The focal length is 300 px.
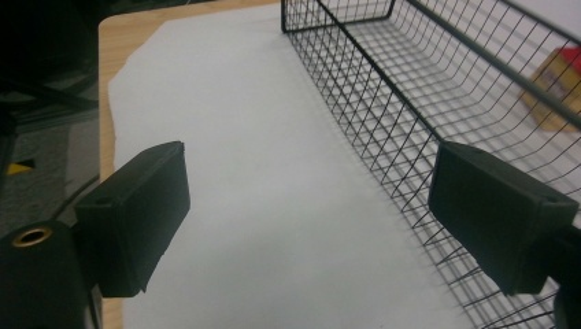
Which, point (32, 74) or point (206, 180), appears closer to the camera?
point (206, 180)

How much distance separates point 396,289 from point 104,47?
410mm

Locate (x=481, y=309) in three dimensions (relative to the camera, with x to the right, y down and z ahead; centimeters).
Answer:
(11.3, 8.5, 17.4)

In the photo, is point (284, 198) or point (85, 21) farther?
point (85, 21)

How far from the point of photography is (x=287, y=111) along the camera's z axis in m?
0.274

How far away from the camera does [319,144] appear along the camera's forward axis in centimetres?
25.1

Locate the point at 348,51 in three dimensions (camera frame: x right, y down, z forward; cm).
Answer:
(6.5, -12.8, 33.5)

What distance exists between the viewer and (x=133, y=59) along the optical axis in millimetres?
320

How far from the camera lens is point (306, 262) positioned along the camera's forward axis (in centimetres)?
19.0

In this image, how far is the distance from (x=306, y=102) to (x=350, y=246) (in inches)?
5.66

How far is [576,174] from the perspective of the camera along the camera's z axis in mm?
237

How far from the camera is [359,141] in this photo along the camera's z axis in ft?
0.827

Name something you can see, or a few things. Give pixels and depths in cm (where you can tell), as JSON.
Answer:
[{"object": "basket", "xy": [411, 88], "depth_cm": 29.7}, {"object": "box", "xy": [558, 76]}]

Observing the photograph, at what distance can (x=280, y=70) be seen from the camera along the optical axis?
0.312 m

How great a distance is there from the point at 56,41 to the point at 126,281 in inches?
59.26

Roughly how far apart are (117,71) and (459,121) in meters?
0.358

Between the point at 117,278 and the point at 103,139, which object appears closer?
the point at 117,278

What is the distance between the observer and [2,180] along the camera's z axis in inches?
39.30
